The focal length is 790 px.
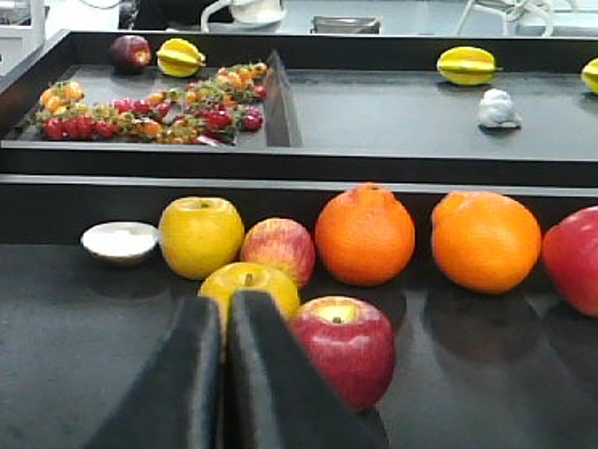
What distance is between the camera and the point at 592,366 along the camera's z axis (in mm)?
686

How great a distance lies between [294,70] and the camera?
1621mm

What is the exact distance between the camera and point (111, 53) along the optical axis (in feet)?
4.984

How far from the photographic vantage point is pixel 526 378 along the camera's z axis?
0.662 metres

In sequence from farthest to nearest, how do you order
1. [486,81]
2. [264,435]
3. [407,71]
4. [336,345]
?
[407,71]
[486,81]
[336,345]
[264,435]

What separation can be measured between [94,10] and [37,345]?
2959 mm

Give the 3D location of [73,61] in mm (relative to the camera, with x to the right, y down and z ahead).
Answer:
(-454, -325, 1548)

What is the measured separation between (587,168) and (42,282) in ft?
2.035

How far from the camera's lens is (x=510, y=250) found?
2.439 feet

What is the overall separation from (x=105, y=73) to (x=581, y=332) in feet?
3.500

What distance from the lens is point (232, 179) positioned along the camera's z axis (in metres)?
0.928

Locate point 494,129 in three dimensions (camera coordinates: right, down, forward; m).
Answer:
(0.308, -0.151, 1.289)

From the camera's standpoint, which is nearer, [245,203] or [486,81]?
[245,203]

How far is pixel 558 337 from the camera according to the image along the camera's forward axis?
72.4 centimetres

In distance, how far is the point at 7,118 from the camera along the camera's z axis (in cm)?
112.4

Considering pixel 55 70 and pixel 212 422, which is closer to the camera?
pixel 212 422

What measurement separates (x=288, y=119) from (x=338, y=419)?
1.050 meters

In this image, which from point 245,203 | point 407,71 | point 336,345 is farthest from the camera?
point 407,71

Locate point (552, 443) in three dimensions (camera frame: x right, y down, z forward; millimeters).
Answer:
(174, 150, 592)

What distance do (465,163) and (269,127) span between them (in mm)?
399

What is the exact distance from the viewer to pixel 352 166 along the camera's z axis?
929 millimetres

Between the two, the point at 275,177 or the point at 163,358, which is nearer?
the point at 163,358

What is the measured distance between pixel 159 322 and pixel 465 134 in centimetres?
71.8
